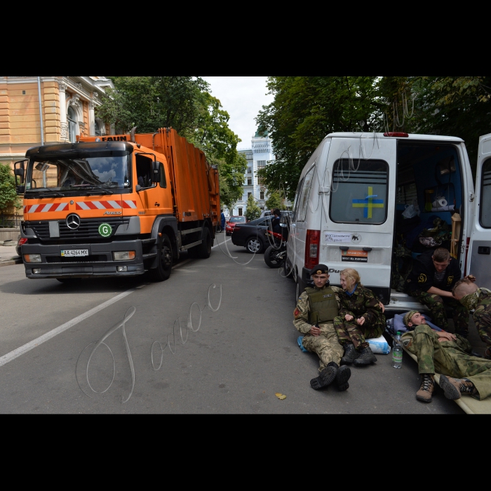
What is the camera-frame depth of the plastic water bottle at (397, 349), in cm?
380.7
